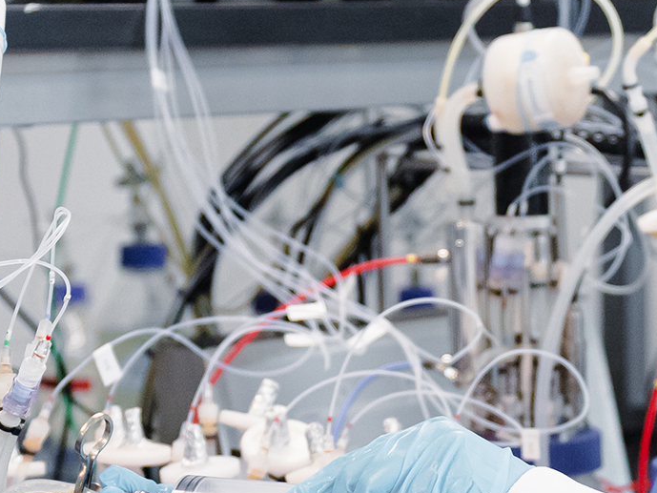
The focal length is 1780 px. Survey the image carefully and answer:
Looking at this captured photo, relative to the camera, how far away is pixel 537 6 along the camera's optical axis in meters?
2.27

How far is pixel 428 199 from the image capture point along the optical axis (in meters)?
2.92

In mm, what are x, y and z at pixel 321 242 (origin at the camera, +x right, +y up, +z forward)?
(-10, 7, 3040)

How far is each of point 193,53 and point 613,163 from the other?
22.4 inches

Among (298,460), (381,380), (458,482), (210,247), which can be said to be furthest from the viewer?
(210,247)

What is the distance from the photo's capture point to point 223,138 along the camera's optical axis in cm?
359

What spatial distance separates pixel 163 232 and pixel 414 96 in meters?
1.67

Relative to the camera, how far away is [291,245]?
2221mm

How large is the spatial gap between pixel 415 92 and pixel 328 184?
546mm

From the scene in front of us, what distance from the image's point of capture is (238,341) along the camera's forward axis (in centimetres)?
189

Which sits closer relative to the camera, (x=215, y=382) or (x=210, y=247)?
(x=215, y=382)

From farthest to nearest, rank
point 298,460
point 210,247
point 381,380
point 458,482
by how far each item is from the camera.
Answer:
point 210,247 > point 381,380 > point 298,460 > point 458,482

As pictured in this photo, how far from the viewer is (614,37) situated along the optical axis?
2.02m

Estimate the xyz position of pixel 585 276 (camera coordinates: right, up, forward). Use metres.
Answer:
(0.27, -0.03, 1.87)

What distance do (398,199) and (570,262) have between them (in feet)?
2.66

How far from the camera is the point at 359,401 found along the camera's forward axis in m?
1.86

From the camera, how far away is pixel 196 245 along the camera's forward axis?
327cm

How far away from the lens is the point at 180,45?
6.28 ft

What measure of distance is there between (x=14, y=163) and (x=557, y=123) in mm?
2210

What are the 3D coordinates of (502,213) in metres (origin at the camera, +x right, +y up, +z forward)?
(0.19, 0.04, 1.97)

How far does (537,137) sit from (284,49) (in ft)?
1.00
